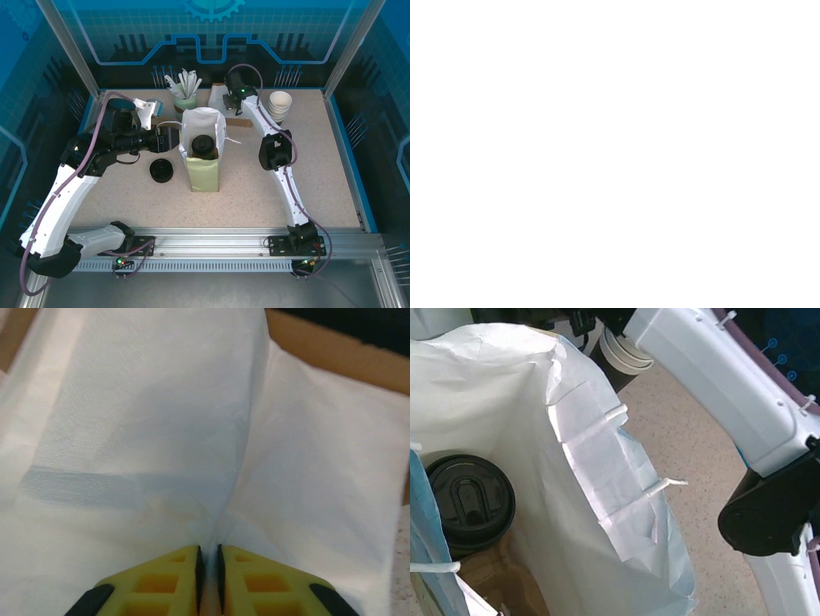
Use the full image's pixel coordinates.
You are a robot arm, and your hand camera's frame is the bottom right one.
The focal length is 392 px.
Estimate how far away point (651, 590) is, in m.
0.273
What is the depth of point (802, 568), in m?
0.380
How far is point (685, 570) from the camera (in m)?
0.247
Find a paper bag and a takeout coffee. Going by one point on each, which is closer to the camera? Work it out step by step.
Paper bag: at (597, 497), depth ≈ 28.8 cm
Takeout coffee: at (470, 502), depth ≈ 33.7 cm
Comparison: 28.8 < 33.7
Answer: paper bag
